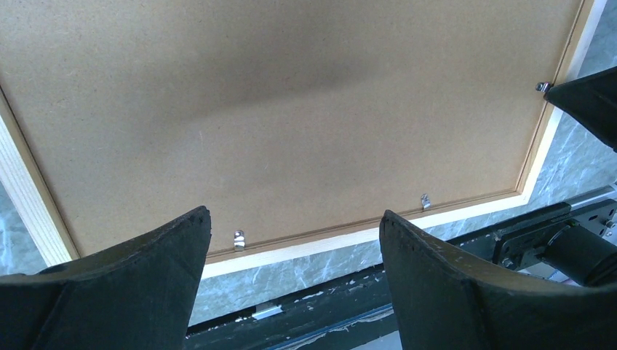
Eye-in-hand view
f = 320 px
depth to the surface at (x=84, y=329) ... 2.6 in.
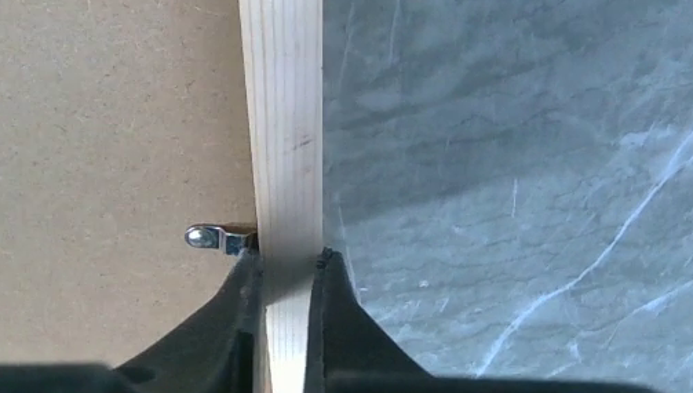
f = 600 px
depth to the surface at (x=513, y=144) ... 5.9 in.
